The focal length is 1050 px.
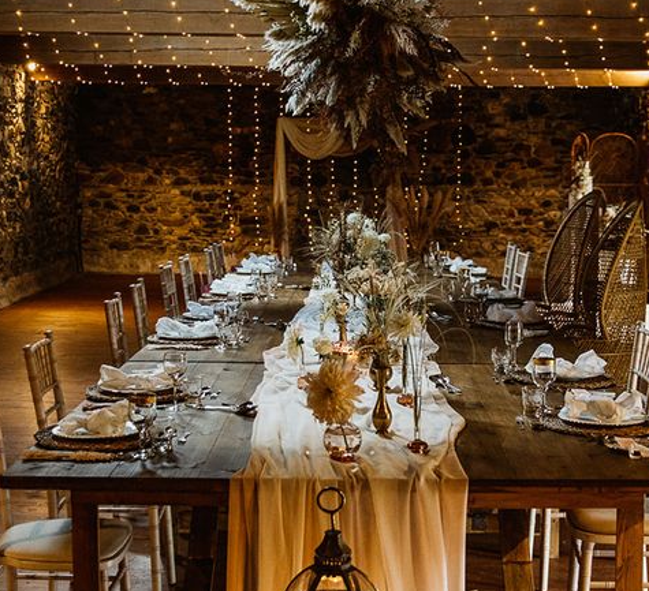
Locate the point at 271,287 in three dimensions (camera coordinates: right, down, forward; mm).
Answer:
(-326, -52, 6470)

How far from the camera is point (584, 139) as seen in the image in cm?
1312

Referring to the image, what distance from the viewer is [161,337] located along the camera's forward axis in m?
4.79

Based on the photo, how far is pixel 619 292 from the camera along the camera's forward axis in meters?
5.12

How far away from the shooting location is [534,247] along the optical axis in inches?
576

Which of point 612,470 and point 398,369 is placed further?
point 398,369

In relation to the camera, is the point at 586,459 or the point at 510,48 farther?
the point at 510,48

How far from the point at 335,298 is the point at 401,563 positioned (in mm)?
1384

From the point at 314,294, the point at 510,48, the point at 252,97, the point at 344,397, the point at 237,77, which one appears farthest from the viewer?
the point at 252,97

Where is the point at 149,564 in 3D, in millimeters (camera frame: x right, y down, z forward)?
(-709, 1089, 4368)

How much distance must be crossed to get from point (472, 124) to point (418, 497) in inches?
475

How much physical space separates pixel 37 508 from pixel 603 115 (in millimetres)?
11127

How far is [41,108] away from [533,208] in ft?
22.0

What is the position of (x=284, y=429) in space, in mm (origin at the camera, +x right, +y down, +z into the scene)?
(-121, 409, 3264)

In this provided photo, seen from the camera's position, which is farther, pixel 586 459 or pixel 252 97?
pixel 252 97

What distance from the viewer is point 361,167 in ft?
48.2

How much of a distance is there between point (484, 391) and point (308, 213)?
1103cm

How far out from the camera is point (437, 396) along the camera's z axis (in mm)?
3666

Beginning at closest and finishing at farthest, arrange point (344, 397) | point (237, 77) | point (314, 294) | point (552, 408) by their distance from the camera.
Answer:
point (344, 397)
point (552, 408)
point (314, 294)
point (237, 77)

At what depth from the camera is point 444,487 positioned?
285 centimetres

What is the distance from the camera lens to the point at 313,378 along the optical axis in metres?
2.84

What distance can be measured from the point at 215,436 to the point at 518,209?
38.8 ft

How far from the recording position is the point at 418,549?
287 cm
